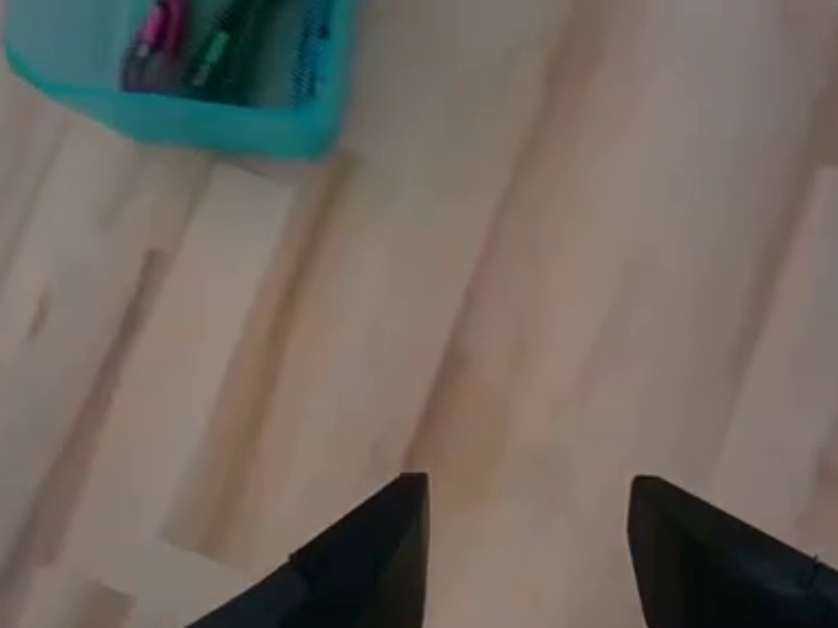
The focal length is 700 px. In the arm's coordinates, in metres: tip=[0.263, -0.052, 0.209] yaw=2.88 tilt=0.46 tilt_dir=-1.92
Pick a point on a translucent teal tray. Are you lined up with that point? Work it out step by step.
Translucent teal tray: at (68, 35)
Going straight down, the gripper lands at: (475, 485)
Offset right in the image ~ -0.193 m
Offset up in the image ~ 0.209 m
Image right, in the arm's axes = (cos(yaw), sin(yaw)) = (cos(2.88), sin(2.88)) = (-0.966, 0.259)
Image up, in the arm's axes = (-sin(yaw), cos(yaw)) = (-0.259, -0.966)
Move = offset right * image right + offset up * image up = -0.193 * (-0.966, 0.259) + 0.209 * (-0.259, -0.966) = (0.132, -0.252) m
New position = tip + move = (0.263, -0.052) + (0.132, -0.252) = (0.395, -0.304) m
Distance to move = sqrt(0.132**2 + (-0.252)**2) = 0.284 m
Lined up (within 0.02 m)? 0.284 >= 0.02, so no
